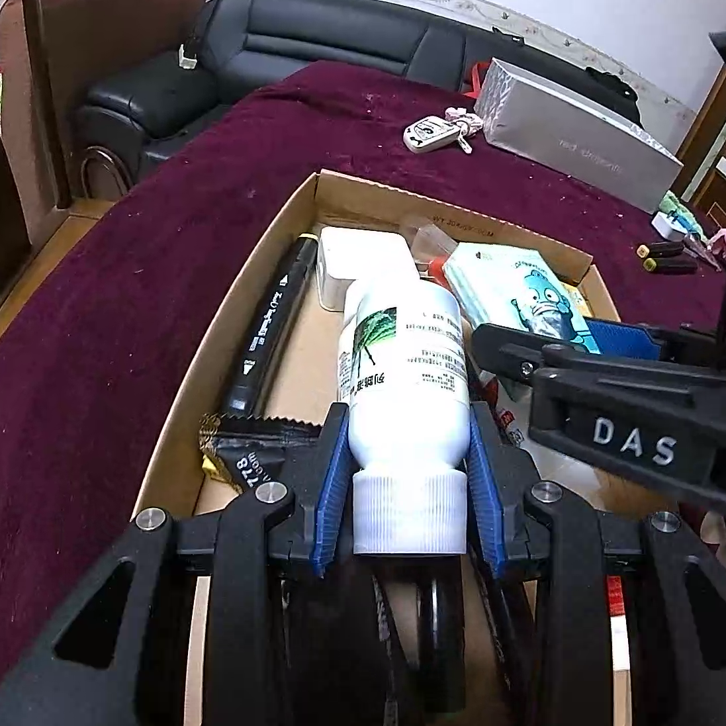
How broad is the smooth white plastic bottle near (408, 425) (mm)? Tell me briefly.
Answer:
I'd estimate 31 mm.
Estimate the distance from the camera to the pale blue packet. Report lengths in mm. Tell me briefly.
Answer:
I'd estimate 171 mm.
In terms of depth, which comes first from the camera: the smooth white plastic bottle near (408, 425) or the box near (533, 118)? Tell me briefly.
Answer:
Going with the smooth white plastic bottle.
